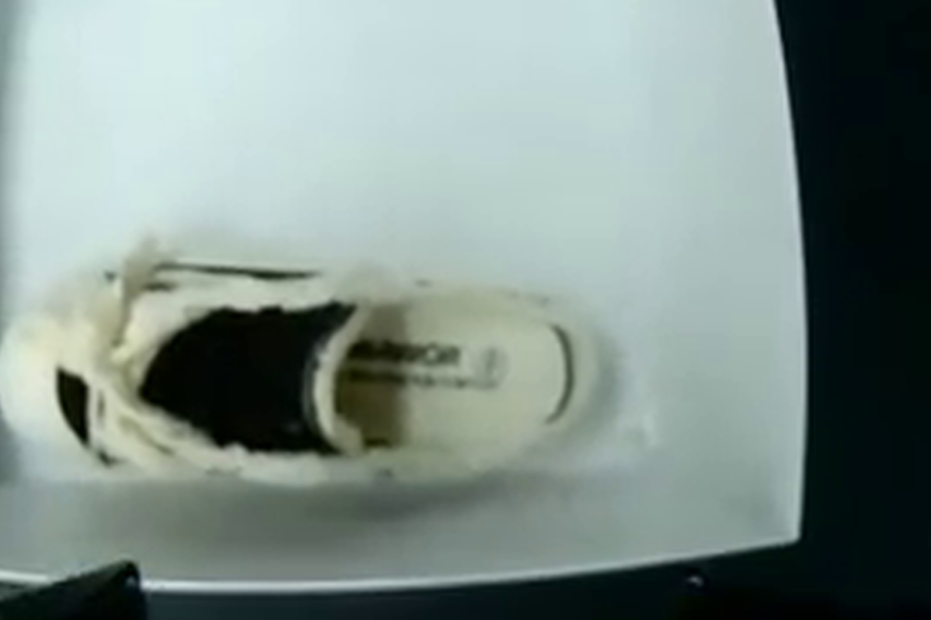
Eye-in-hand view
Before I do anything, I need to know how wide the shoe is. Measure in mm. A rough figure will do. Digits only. 73
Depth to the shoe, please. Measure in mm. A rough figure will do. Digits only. 277
